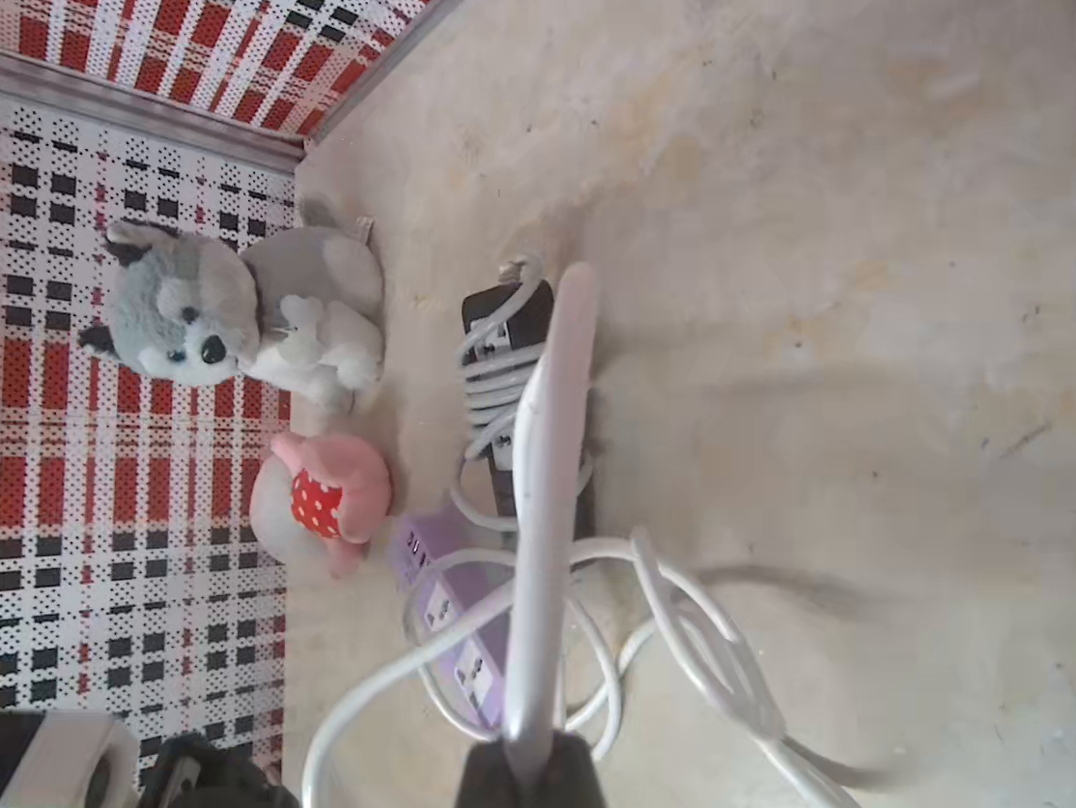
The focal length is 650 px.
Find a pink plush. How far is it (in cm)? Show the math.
Pixel: (338, 468)
Edge pixels: (290, 510), (390, 482)
Size in pixels = sqrt((390 - 290)^2 + (510 - 482)^2) = 104 px
Real size: about 9.6 cm
Distance = focal length * real size / size in pixels = 650 * 9.6 / 104 = 60.0 cm
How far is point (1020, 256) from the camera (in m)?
0.230
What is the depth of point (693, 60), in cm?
34.4
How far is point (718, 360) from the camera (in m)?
0.326
